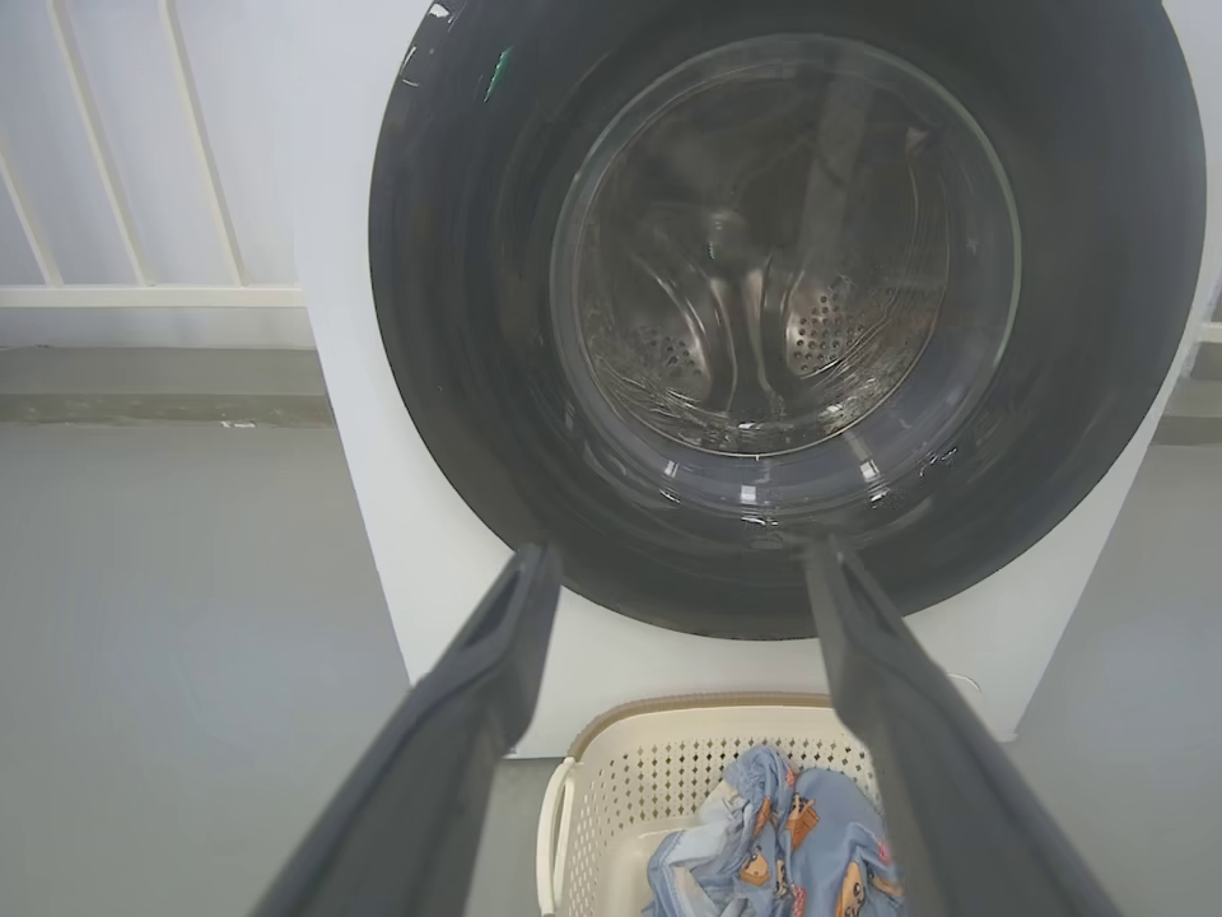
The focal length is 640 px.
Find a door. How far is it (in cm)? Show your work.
Location: (1108, 254)
Edges: (379, 320), (1185, 320)
Apparent size = 1185 - 379 = 806 px
Physical size: about 47.1 cm
Depth = focal length * physical size / apparent size = 640 * 47.1 / 806 = 37.4 cm
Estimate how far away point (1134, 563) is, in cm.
93.2
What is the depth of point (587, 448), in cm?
43.2
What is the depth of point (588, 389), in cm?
43.3
